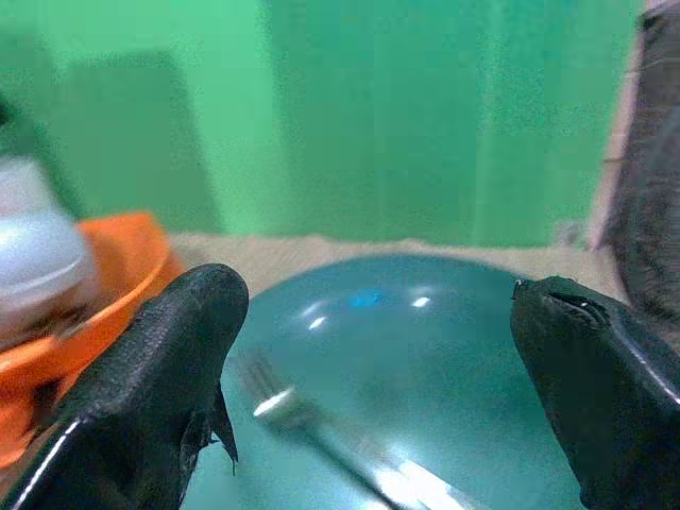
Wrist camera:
Q: How far off is the spot at pixel [341, 403] from whoever took this picture?
1) 493 millimetres
2) 229 millimetres
A: 2
Q: How far off is the spot at pixel [279, 181] from whoever took this picture?
1) 392 millimetres
2) 753 millimetres
A: 1
Q: How far off is the spot at pixel [502, 40] from whoever took this picture?
1) 595 millimetres
2) 419 millimetres
3) 843 millimetres
4) 296 millimetres
A: 4
